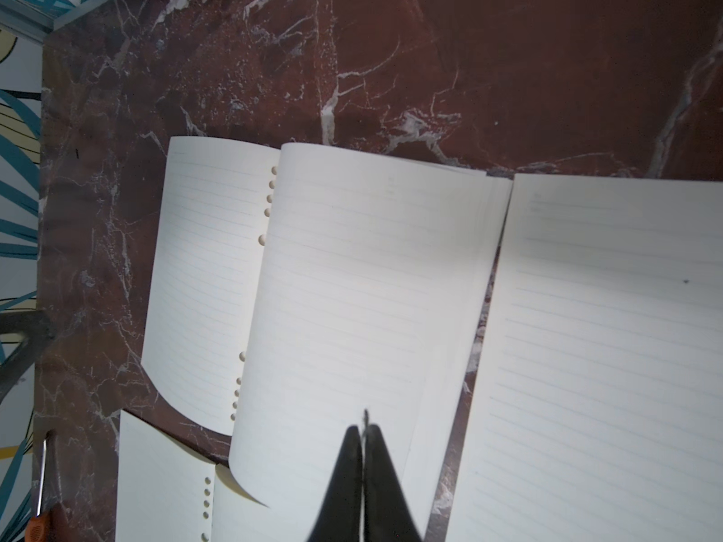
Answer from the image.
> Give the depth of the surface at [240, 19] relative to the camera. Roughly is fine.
About 25 cm.
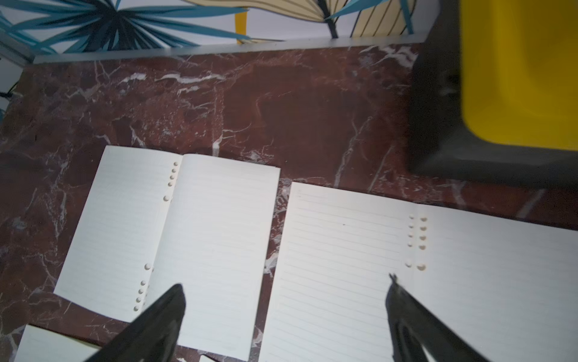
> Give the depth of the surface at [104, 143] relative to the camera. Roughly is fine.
About 34 cm.
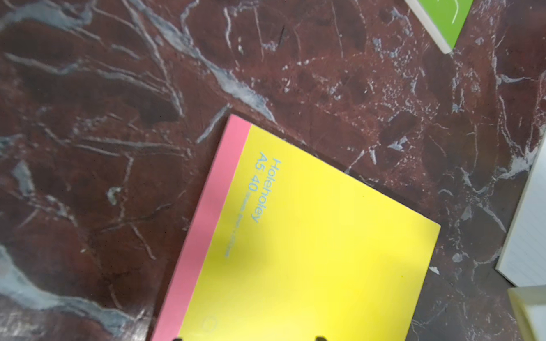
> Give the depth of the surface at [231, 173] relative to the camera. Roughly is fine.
About 12 cm.
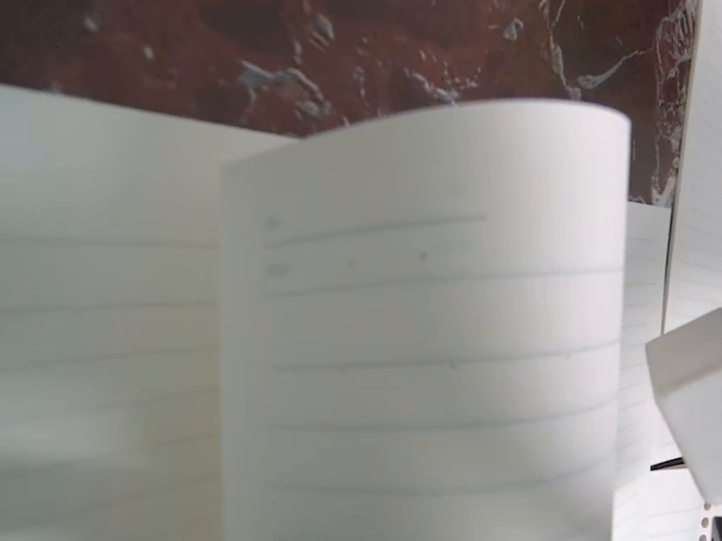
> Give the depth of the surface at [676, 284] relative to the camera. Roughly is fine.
About 26 cm.
